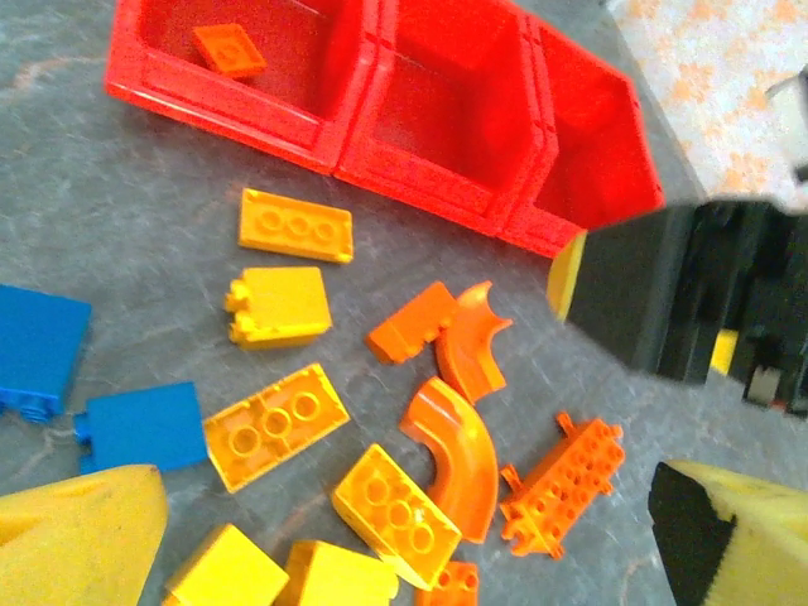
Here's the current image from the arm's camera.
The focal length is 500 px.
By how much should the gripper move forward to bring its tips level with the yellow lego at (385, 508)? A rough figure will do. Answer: Approx. 10 centimetres.
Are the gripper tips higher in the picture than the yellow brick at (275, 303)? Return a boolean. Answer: False.
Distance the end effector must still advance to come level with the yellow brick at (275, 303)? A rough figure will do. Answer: Roughly 14 centimetres ahead of the tips.
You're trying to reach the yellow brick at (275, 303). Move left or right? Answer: Should be left.
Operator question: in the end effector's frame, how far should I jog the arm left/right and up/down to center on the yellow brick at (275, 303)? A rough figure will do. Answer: Move the gripper 6 centimetres to the left and 3 centimetres down.
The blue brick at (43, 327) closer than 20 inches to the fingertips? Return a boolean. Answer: True
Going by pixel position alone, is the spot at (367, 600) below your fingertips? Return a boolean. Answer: True.
